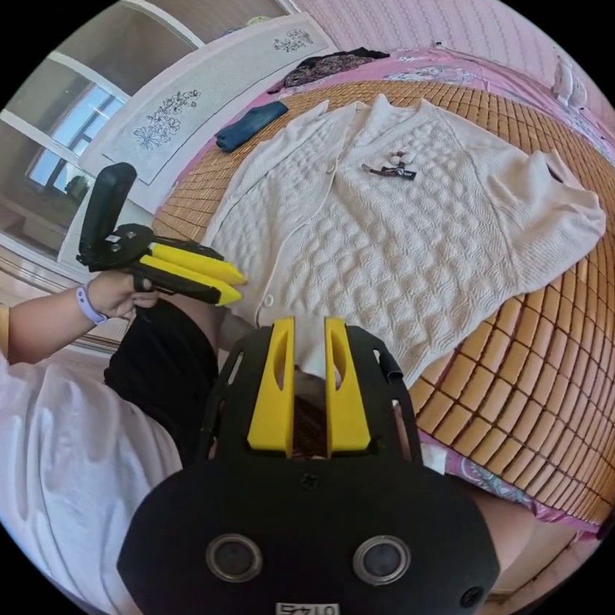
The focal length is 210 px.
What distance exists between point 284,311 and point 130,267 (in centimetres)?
16.8

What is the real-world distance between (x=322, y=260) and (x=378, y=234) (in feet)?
0.223

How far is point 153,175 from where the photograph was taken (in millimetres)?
725

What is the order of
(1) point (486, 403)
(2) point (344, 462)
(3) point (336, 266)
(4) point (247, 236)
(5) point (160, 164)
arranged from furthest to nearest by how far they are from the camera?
(5) point (160, 164) → (4) point (247, 236) → (3) point (336, 266) → (1) point (486, 403) → (2) point (344, 462)

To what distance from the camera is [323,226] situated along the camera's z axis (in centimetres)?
24.4

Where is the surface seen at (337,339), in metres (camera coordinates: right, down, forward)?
(0.014, 0.016, 0.098)

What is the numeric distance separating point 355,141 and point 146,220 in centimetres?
113.5

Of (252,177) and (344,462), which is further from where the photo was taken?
(252,177)

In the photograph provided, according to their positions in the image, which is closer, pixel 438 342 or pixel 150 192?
pixel 438 342

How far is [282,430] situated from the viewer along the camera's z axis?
2.35 inches

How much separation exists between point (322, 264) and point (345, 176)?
0.486 ft

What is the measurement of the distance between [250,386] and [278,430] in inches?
0.84

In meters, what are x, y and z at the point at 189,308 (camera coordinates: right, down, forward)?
(-0.213, -0.001, 0.340)

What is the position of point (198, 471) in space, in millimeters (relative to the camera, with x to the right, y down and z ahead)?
(-31, 45, 42)

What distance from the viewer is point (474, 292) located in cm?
14.8

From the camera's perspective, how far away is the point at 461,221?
0.172 m

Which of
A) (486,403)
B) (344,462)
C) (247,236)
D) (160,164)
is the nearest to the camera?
(344,462)

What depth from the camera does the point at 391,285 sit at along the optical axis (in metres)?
0.186

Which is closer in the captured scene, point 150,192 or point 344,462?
point 344,462

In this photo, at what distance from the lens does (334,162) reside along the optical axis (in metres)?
0.285

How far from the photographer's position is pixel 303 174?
302 millimetres

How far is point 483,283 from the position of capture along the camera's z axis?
14.5cm

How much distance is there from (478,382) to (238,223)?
1.287ft
